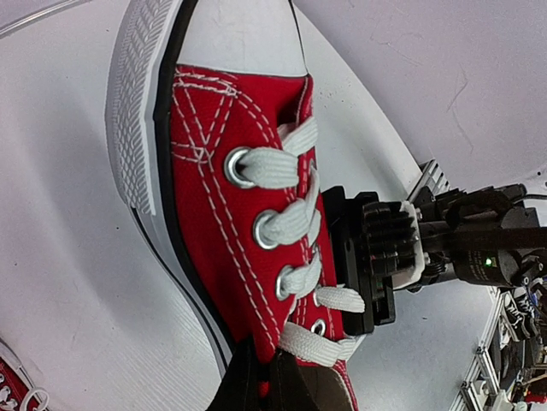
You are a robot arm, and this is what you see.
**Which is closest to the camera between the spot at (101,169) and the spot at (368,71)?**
spot at (101,169)

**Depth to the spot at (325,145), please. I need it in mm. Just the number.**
530

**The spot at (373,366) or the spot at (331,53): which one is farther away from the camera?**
spot at (331,53)

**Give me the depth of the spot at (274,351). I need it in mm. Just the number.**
76

